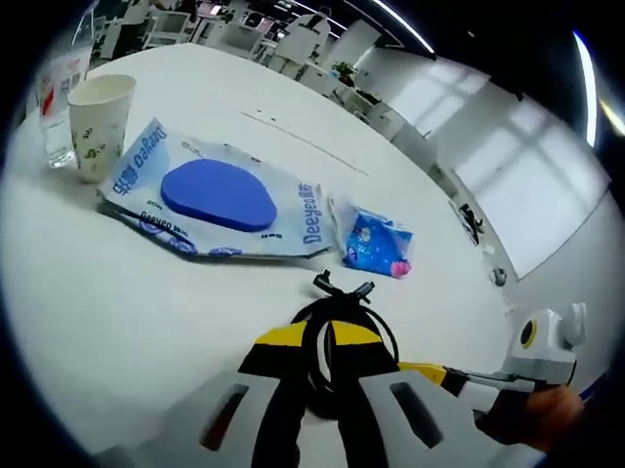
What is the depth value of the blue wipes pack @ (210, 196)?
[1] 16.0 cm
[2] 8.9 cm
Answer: [1]
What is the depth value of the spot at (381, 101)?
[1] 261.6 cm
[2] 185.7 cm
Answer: [1]
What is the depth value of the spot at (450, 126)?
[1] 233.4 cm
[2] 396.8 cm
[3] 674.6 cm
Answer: [1]
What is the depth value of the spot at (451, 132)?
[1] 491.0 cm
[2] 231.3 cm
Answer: [2]
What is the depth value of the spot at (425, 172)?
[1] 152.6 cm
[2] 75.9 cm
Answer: [1]
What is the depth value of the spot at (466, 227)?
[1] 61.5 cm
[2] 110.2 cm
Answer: [2]
